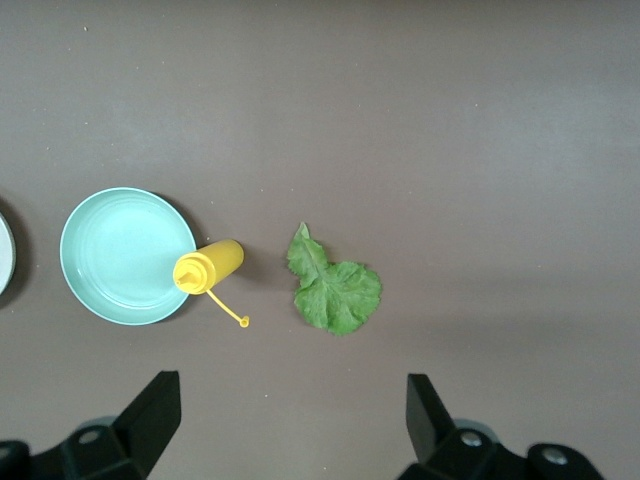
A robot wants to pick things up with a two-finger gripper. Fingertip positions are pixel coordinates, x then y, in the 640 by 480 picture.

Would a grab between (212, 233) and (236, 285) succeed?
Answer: No

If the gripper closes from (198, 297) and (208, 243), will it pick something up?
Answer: Yes

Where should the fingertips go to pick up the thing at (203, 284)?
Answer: [[184, 244], [216, 295]]

